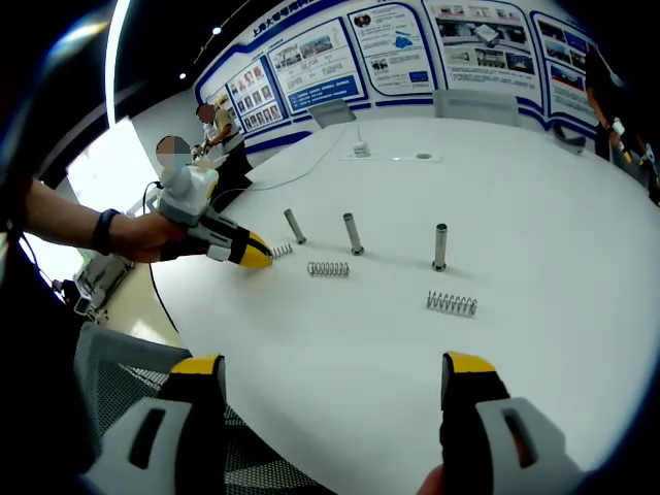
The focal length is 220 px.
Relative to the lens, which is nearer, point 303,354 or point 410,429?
point 410,429

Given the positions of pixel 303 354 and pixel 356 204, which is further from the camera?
pixel 356 204

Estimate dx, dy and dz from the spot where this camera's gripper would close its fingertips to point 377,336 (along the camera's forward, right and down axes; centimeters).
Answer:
(6.6, 3.7, 1.5)

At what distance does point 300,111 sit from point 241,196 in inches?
96.71

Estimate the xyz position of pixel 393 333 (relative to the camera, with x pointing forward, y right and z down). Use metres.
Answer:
(0.189, 0.055, 0.074)

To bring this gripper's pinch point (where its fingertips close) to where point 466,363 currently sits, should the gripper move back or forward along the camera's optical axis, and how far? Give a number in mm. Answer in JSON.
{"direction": "back", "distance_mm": 58}

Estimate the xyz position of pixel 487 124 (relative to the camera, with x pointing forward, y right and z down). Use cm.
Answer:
(63.1, 65.8, -56.3)

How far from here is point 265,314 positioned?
0.249 meters

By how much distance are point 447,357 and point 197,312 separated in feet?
1.106

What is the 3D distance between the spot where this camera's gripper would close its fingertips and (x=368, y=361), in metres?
0.066

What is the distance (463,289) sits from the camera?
19.7 cm

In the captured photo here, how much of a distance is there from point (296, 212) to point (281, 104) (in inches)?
113.92

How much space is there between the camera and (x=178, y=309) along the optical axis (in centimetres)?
30.1

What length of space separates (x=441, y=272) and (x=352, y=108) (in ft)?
8.048

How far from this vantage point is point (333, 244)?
1.009ft

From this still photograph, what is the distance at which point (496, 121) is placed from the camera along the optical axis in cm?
63.1

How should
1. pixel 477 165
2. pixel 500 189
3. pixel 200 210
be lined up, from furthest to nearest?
pixel 477 165 > pixel 500 189 > pixel 200 210

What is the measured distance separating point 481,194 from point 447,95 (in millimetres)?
794

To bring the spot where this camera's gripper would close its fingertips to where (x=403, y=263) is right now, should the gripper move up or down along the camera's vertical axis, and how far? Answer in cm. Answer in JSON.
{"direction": "up", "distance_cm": 5.2}

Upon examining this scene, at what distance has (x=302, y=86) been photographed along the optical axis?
2.050 meters

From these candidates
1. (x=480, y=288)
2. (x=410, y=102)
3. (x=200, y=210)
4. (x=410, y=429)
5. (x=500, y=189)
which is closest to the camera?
(x=410, y=429)

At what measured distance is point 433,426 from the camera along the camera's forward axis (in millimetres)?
115

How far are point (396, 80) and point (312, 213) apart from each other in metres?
2.077

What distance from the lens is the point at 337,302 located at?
0.234m

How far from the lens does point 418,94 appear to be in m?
1.536

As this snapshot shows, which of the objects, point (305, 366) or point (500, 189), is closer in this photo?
point (305, 366)

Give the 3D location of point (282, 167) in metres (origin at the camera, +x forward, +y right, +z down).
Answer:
(0.694, -0.181, -0.303)
